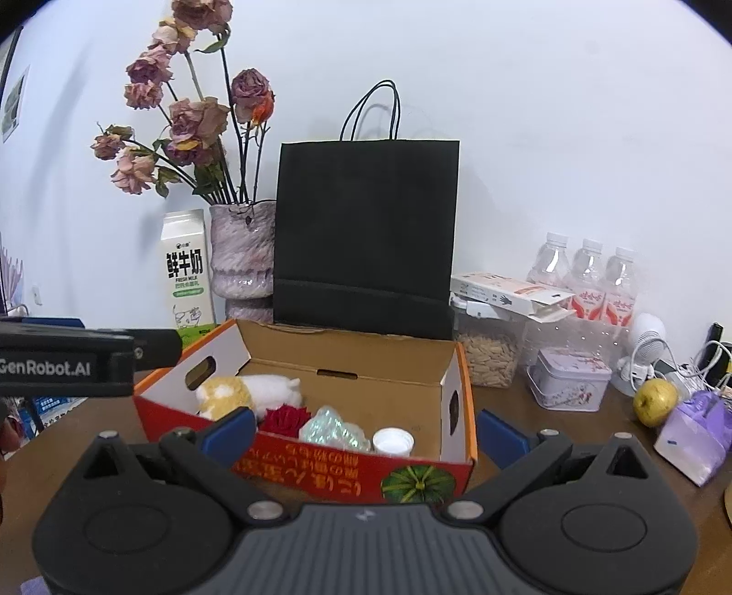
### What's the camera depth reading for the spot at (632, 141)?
14.1 inches.

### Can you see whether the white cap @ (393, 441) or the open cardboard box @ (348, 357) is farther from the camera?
The open cardboard box.

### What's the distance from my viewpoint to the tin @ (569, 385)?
15.4 inches.

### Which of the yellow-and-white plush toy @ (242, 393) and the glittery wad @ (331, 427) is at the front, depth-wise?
The glittery wad.

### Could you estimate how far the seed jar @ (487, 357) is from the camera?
17.6 inches.

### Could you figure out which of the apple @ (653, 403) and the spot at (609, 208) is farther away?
The spot at (609, 208).

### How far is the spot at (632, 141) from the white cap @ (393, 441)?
22.8 inches.

